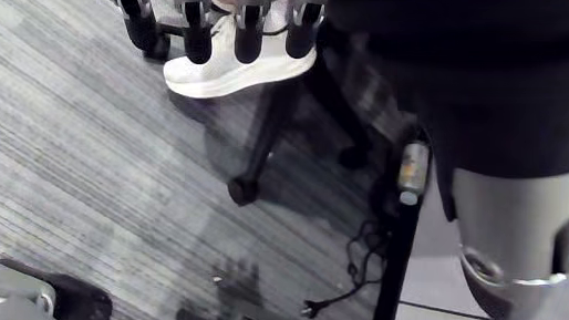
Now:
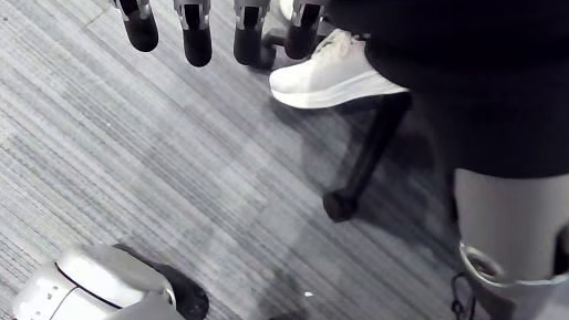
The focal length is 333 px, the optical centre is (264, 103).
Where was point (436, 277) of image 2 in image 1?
[333, 245]
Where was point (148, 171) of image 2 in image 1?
[33, 175]
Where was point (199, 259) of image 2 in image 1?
[100, 262]
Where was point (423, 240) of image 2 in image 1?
[320, 213]
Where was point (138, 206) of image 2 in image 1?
[23, 215]
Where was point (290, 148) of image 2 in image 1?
[193, 139]
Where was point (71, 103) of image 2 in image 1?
out of view
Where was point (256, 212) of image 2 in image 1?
[160, 205]
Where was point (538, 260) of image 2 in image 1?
on the gripper
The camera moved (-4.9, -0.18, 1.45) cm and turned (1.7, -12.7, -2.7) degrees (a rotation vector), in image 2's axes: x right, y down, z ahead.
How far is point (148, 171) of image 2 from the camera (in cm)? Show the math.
Match in image 1: (33, 175)
Lens distortion: small
Corrected for the turn = (33, 175) rotated by (-1.7, 12.7, 2.7) degrees = (125, 168)
Disparity in x = 125 - 148 = -23 px
Pixels from centre = 125 - 264 = -139 px
Depth = (focal length × move right - pixels from centre × move ahead) / disparity = (333 × (-4.9) - (-139) × 1.45) / (-23) = (-1631.7 - (-201.55)) / (-23) = -1430.15 / (-23) = 62.2 cm
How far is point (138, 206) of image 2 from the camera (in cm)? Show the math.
Match in image 1: (23, 215)
Lens distortion: small
Corrected for the turn = (23, 215) rotated by (-1.7, 12.7, 2.7) degrees = (115, 203)
Disparity in x = 115 - 138 = -23 px
Pixels from centre = 115 - 264 = -149 px
Depth = (focal length × move right - pixels from centre × move ahead) / disparity = (333 × (-4.9) - (-149) × 1.45) / (-23) = (-1631.7 - (-216.05)) / (-23) = -1415.65 / (-23) = 61.6 cm
